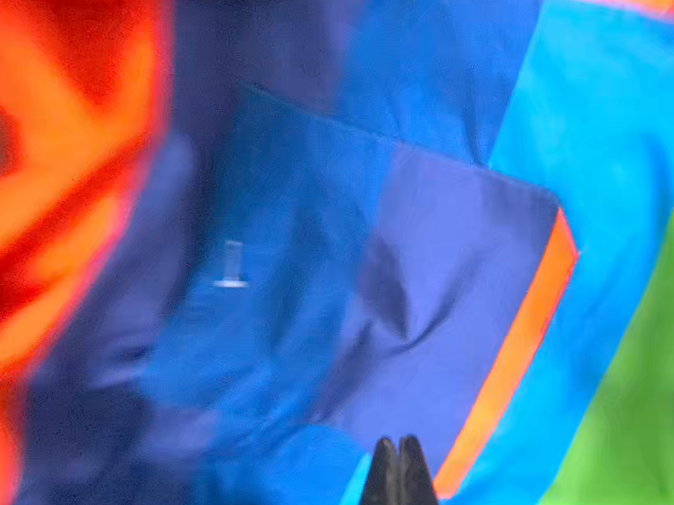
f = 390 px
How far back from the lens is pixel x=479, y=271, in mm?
155 mm

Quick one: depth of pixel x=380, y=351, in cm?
17.0 cm

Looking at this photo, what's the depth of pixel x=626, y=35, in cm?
13.4 cm

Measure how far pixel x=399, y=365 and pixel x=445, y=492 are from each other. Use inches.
2.0 in

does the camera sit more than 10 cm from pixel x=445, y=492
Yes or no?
Yes

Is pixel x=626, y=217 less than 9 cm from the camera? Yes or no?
No

